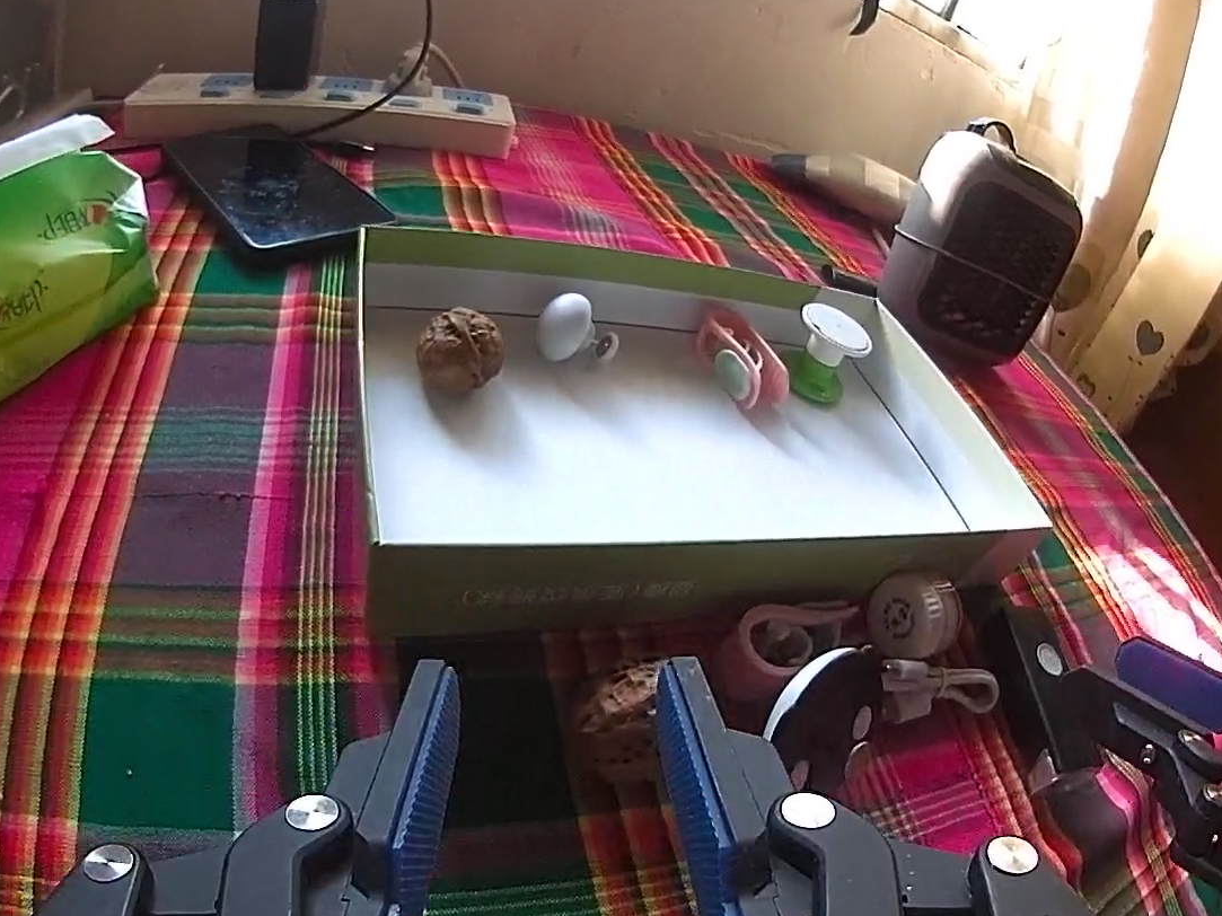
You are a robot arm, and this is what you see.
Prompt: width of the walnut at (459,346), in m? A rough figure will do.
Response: 0.03 m.

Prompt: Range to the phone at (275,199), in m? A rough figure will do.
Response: 0.28 m.

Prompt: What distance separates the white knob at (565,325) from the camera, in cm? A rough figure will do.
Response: 24 cm.

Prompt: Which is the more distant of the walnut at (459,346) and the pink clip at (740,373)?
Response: The pink clip.

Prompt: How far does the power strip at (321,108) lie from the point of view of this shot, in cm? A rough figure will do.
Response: 35 cm.

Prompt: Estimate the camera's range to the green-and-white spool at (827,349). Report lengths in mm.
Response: 270 mm.

